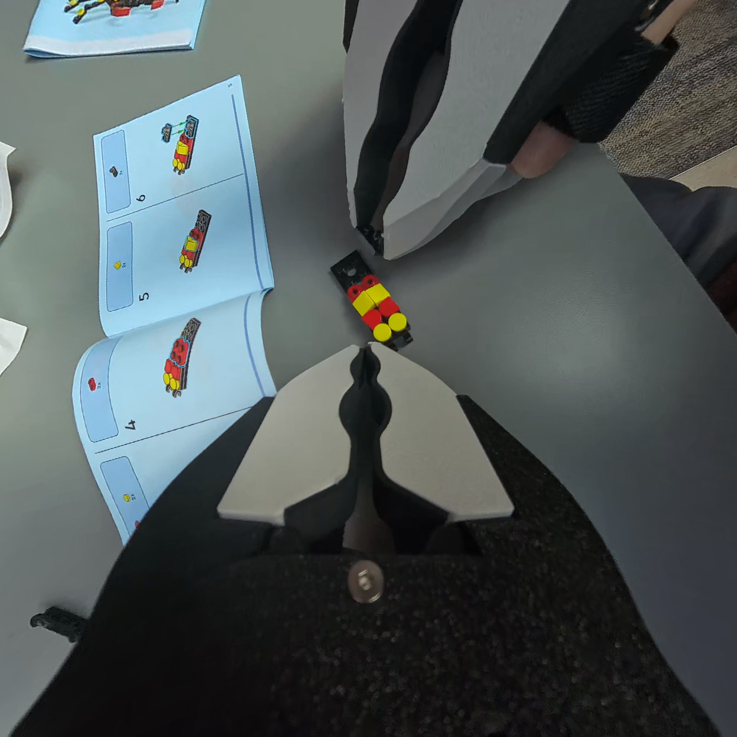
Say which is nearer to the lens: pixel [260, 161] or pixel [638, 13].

pixel [638, 13]

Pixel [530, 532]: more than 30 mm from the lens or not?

Yes.

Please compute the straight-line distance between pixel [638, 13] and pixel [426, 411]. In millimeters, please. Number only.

94

